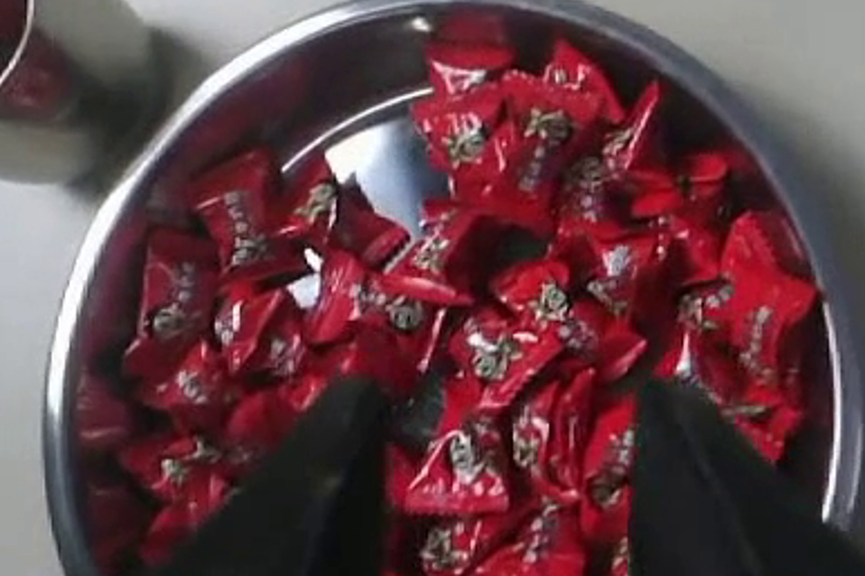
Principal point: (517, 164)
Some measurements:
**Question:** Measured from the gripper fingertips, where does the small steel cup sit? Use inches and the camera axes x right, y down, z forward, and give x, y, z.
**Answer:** (-5.2, -2.2, 8.6)

